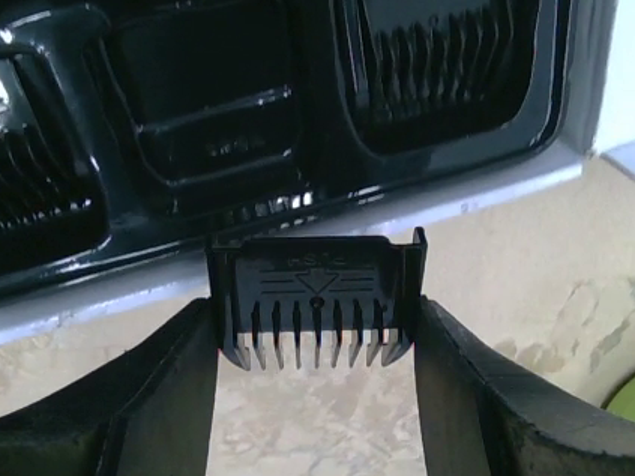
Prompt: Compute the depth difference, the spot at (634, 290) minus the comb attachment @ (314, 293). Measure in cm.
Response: 17.8

